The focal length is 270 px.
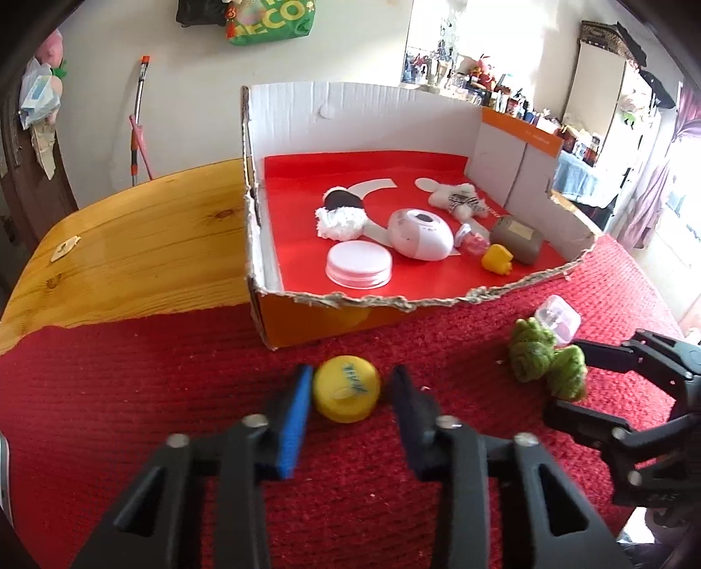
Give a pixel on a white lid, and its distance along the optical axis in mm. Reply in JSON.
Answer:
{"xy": [358, 264], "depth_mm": 155}

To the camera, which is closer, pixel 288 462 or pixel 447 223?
pixel 288 462

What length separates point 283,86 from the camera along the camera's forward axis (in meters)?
0.185

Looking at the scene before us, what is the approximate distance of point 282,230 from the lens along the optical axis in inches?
7.74

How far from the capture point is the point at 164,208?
0.767 ft

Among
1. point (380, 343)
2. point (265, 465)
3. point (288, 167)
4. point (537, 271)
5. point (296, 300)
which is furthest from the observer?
point (288, 167)

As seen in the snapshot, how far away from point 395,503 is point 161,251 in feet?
0.795

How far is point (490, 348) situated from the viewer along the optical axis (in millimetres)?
145

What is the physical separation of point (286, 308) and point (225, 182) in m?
0.251

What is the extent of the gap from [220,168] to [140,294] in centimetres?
23.1

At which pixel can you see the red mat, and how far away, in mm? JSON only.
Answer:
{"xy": [175, 377], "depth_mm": 117}

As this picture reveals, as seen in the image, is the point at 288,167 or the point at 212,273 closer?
the point at 212,273

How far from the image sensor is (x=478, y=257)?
0.194 m

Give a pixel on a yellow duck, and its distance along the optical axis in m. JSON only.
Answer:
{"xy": [497, 259], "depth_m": 0.174}

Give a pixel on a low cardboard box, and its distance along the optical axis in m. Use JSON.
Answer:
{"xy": [351, 309], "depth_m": 0.110}

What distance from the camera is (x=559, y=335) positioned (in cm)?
14.4

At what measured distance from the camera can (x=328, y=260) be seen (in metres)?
0.159

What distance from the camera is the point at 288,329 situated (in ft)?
0.391

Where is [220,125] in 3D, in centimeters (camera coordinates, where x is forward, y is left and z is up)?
(88.2, 56.4, 77.4)

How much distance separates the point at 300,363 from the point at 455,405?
0.268 feet

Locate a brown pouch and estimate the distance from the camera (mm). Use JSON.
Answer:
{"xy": [517, 239], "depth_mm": 188}

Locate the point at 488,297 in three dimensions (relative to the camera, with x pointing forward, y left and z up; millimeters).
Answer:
(114, -64, 3)

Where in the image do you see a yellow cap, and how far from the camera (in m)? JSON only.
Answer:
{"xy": [347, 395], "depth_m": 0.109}
